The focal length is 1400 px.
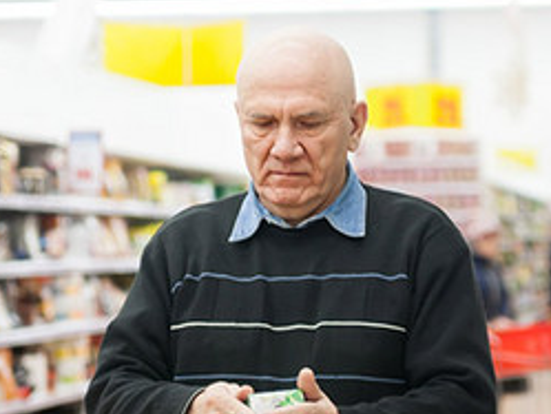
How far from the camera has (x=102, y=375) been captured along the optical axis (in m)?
2.38

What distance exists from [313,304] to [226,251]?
186 millimetres

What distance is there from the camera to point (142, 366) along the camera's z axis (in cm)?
239

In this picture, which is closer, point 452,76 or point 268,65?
point 268,65

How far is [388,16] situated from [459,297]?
2042 centimetres

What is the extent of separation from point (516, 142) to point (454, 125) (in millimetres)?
9646

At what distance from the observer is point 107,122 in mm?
8208

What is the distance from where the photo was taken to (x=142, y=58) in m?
10.5

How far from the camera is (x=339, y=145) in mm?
2366

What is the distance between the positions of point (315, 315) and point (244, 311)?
121mm

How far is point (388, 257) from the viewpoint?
2.33 metres

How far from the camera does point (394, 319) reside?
2301 mm

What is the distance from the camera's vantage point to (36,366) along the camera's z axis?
7.24 m

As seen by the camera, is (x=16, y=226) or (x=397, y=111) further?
(x=397, y=111)

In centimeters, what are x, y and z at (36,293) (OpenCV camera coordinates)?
(-126, 46, 735)

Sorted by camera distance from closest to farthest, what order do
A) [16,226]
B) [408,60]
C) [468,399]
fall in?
1. [468,399]
2. [16,226]
3. [408,60]

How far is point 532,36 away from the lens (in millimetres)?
22332

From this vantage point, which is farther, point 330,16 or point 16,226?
point 330,16

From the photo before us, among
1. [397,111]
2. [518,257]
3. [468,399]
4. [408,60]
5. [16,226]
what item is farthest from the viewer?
[408,60]

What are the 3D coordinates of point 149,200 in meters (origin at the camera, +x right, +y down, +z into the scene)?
(-0.81, -0.04, 9.00)

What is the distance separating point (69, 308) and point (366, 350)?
18.2 feet

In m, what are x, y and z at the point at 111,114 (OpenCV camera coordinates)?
(-0.97, -0.55, 8.29)

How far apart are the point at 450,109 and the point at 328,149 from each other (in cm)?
1064
